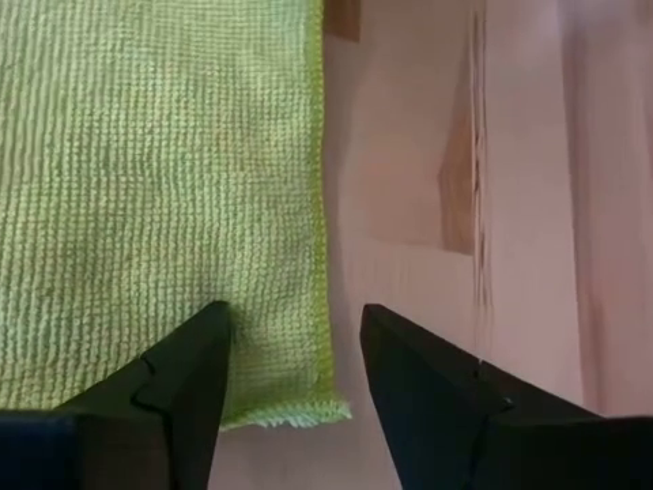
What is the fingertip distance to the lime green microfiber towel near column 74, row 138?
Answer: Distance is 0.071m.
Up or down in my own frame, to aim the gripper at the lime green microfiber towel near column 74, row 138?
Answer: Go up.
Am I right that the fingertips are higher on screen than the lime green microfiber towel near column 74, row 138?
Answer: No.
